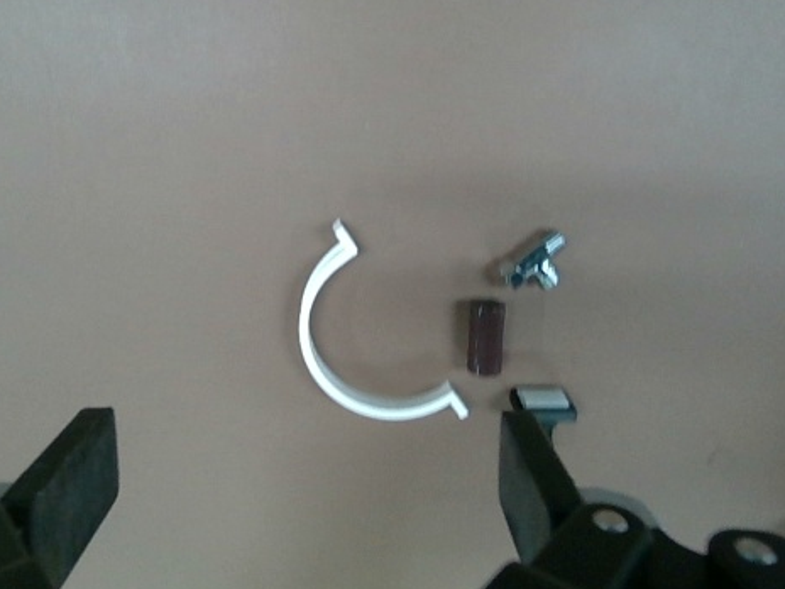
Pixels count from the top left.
The forward offset of the white strip seen at (383, 408) from the gripper's fingertips along the tool axis is 39.2 cm.
To bring the tool in line with the white strip seen at (383, 408), nudge it right.
